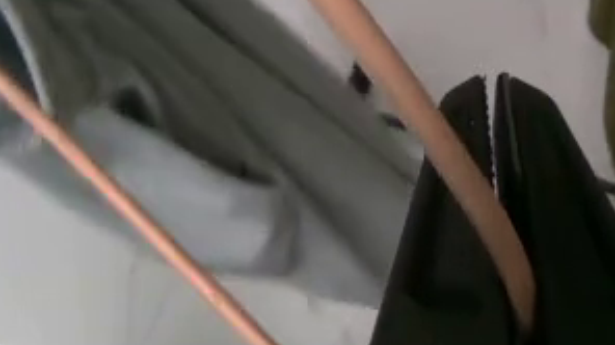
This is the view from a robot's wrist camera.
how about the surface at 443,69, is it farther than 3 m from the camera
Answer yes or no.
No.
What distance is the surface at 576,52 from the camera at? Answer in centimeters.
About 111.4 cm.
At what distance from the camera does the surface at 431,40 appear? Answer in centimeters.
About 120.5 cm.
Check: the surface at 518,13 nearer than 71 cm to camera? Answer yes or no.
No.
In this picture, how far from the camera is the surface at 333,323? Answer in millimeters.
About 1081 mm.
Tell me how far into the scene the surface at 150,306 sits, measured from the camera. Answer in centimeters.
About 118.0 cm.
